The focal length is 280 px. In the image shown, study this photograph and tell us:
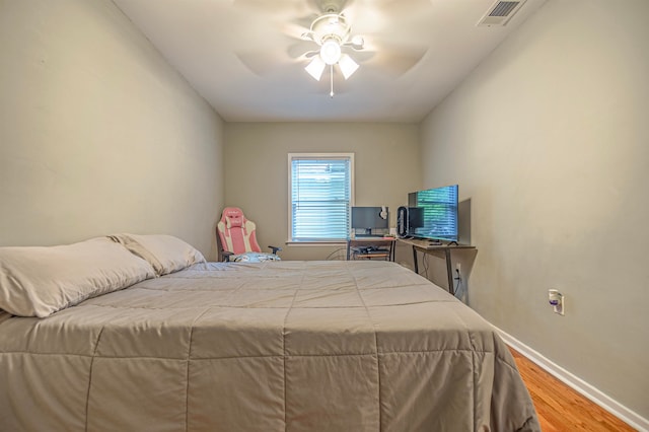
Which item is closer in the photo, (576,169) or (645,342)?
(645,342)

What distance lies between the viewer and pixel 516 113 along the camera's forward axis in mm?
2266

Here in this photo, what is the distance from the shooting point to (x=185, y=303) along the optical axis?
1.25 m

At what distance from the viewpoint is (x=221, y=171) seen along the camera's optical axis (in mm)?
4172

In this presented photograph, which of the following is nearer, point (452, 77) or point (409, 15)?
point (409, 15)

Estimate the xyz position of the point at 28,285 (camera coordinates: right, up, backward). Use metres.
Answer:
(-1.12, -0.26, -1.07)

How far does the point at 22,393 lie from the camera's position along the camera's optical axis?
977mm

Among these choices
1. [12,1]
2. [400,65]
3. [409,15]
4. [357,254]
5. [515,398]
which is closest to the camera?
[515,398]

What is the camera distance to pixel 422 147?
14.3ft

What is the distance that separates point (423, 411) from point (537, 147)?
199 cm

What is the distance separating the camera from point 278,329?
1.02 meters

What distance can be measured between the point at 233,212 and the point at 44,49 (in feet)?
8.84

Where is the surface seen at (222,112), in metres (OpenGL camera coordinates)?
(-1.42, 1.45, -3.93)

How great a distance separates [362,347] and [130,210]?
202cm

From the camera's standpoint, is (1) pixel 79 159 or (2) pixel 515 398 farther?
(1) pixel 79 159

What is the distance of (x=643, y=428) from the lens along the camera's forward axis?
1.38 meters

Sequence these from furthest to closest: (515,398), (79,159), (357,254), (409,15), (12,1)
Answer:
(357,254) > (409,15) > (79,159) > (12,1) > (515,398)

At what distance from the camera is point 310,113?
3.96 meters

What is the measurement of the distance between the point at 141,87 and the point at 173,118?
0.51 metres

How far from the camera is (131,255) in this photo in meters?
1.66

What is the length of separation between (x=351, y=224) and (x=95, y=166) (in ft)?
9.98

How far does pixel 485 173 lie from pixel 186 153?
306 cm

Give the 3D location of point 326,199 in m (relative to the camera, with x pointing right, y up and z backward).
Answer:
(0.02, 0.26, -4.44)
